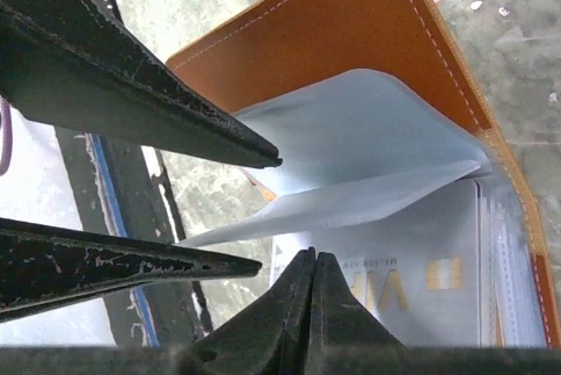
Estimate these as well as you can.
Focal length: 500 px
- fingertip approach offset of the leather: 34 millimeters
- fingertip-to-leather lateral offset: right by 10 millimeters
